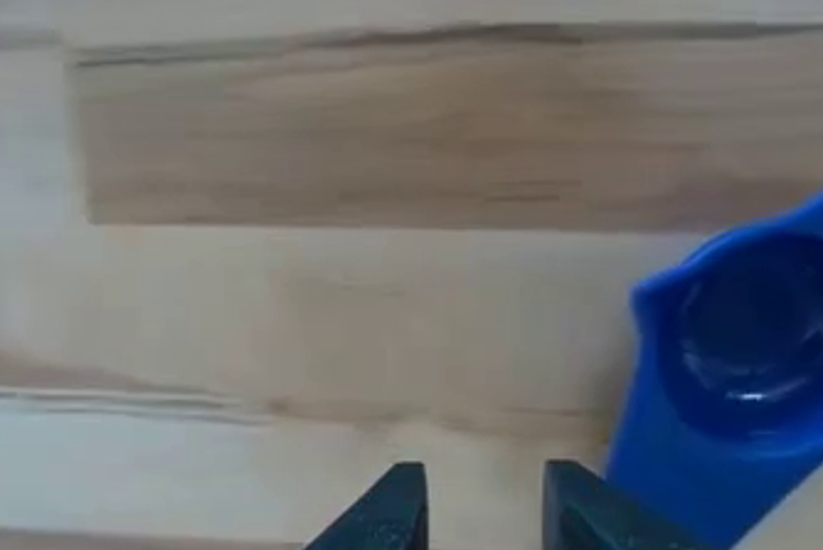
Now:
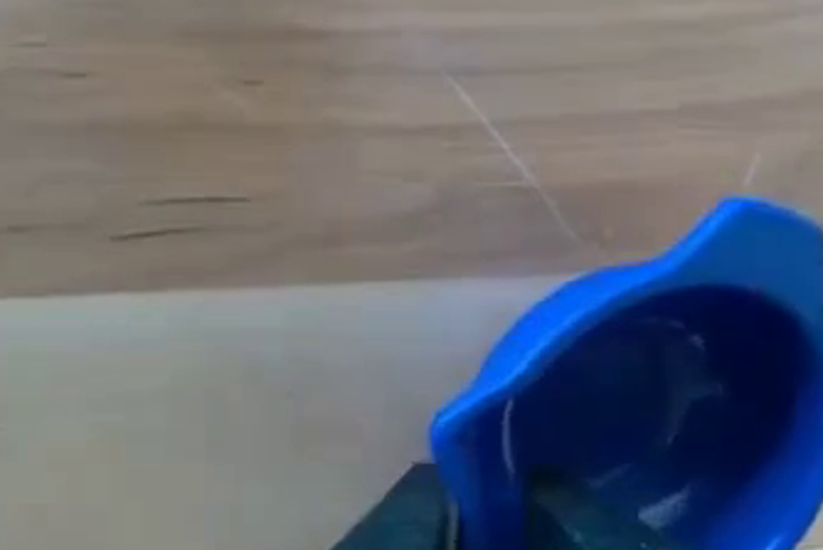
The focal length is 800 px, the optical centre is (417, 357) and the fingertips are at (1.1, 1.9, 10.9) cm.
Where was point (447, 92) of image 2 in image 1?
[685, 124]
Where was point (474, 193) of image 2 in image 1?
[702, 183]
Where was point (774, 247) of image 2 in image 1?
out of view
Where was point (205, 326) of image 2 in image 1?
[530, 251]
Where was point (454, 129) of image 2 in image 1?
[693, 146]
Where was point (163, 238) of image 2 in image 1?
[511, 201]
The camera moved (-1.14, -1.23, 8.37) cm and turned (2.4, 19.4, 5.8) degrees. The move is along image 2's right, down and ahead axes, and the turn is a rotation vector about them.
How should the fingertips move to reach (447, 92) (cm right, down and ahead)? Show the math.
In image 1: (685, 124)
Lens distortion: small
Without the rotation = (685, 124) rotated by (-2.4, -19.4, -5.8) degrees = (382, 159)
Disparity in y = 159 - 92 = 67 px
Pixels from centre = 159 - 357 = -198 px
Depth = (focal length * move down - pixels from centre * move ahead) / disparity = (800 * (-1.23) - (-198) * 8.37) / 67 = (-984 - (-1657.26)) / 67 = 673.26 / 67 = 10.0 cm
Right of the camera = (x - centre x) * depth / focal length = (447 - 417) * 10.0 / 800 = 0.4 cm
Down from the camera = (y - centre y) * depth / focal length = (92 - 357) * 10.0 / 800 = -3.3 cm
From the fingertips = (right, down, depth) - fingertips = (0.4, -3.3, 10.0) - (1.1, 1.9, 10.9) = (-0.7, -5.2, -0.9) cm
If I closed now, would that point be between the fingertips? no
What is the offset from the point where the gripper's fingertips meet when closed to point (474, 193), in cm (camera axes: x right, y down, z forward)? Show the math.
In image 1: (702, 183)
Lens distortion: small
Without the rotation = (702, 183) rotated by (-2.4, -19.4, -5.8) degrees = (403, 214)
Disparity in x = 403 - 474 = -71 px
Pixels from centre = 403 - 417 = -14 px
Depth = (focal length * move right - pixels from centre * move ahead) / disparity = (800 * (-1.14) - (-14) * 8.37) / (-71) = (-912 - (-117.18)) / (-71) = -794.82 / (-71) = 11.2 cm
Right of the camera = (x - centre x) * depth / focal length = (474 - 417) * 11.2 / 800 = 0.8 cm
Down from the camera = (y - centre y) * depth / focal length = (193 - 357) * 11.2 / 800 = -2.3 cm
From the fingertips = (right, down, depth) - fingertips = (0.8, -2.3, 11.2) - (1.1, 1.9, 10.9) = (-0.3, -4.2, 0.3) cm
If I closed now, would that point be between the fingertips? no
